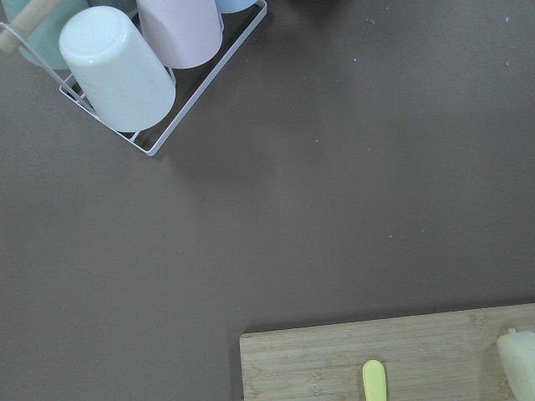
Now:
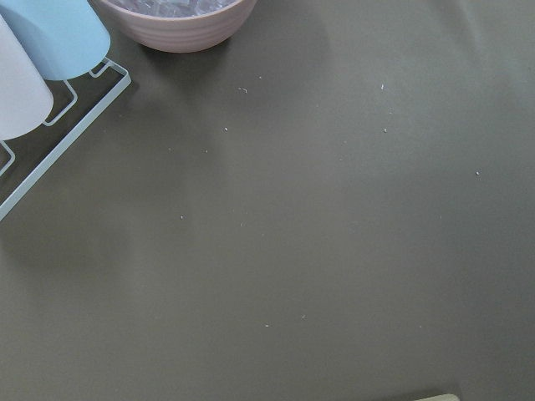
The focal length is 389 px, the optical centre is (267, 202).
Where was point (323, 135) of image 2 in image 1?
[447, 68]
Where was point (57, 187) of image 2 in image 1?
[210, 110]
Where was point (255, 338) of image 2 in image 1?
[380, 245]
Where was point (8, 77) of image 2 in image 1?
[203, 11]
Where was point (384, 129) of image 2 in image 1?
[506, 63]
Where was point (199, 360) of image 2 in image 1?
[334, 259]
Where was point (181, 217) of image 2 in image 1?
[316, 141]
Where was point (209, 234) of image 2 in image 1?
[340, 156]
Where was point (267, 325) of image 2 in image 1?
[390, 235]
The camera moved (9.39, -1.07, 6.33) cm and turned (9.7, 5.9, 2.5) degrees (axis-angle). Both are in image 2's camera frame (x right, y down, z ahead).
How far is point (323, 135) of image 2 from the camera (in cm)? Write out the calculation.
In image 1: (447, 68)
Lens distortion: small
With the camera's turn undone = (447, 68) rotated by (-9.7, -5.9, -2.5) degrees = (390, 136)
Disparity in x = 390 - 323 = 67 px
Pixels from centre = 390 - 267 = 123 px
Depth = (focal length · move right - pixels from centre · move ahead) / disparity = (389 · 9.39 - 123 · 6.33) / 67 = (3652.71 - 778.59) / 67 = 2874.12 / 67 = 42.9 cm
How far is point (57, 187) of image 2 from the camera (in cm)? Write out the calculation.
In image 1: (210, 110)
Lens distortion: small
With the camera's turn undone = (210, 110) rotated by (-9.7, -5.9, -2.5) degrees = (168, 180)
Disparity in x = 168 - 57 = 111 px
Pixels from centre = 168 - 267 = -99 px
Depth = (focal length · move right - pixels from centre · move ahead) / disparity = (389 · 9.39 - (-99) · 6.33) / 111 = (3652.71 - (-626.67)) / 111 = 4279.38 / 111 = 38.6 cm
